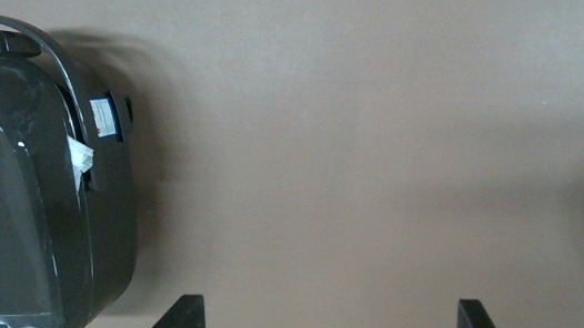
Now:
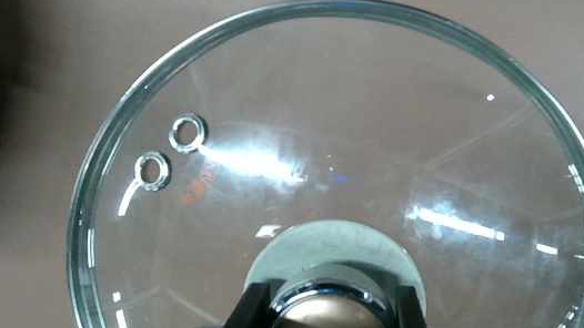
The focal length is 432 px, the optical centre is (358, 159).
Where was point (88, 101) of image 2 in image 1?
[215, 177]
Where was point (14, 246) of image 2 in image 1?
hidden
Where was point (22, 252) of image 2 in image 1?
hidden
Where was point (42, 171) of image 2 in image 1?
[193, 238]
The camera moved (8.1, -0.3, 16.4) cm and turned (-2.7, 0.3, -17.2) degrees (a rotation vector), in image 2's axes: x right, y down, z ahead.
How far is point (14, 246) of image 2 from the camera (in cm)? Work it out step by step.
Same point in image 1: hidden, so can't triangulate
Depth: about 48.5 cm
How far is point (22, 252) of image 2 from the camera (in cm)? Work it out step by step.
Same point in image 1: hidden, so can't triangulate
Depth: about 48.6 cm
